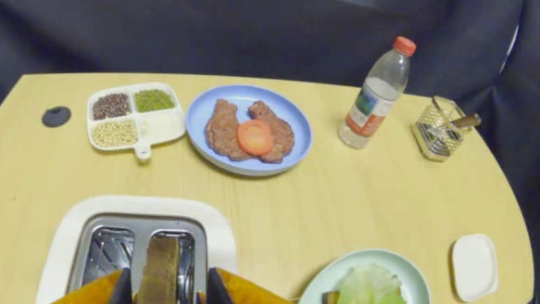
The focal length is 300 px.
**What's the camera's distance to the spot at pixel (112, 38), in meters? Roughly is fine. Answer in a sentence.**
The camera is separated from the spot at pixel (112, 38) by 0.55 metres.

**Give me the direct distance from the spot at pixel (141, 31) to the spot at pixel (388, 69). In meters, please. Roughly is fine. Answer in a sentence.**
A straight line from the spot at pixel (141, 31) to the spot at pixel (388, 69) would be 0.52 metres long.

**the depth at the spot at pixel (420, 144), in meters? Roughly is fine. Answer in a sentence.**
From where the picture was taken, the spot at pixel (420, 144) is about 0.58 metres away.

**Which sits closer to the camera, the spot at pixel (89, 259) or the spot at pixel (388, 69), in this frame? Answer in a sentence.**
Of the spot at pixel (89, 259) and the spot at pixel (388, 69), the shallower in depth is the spot at pixel (89, 259).

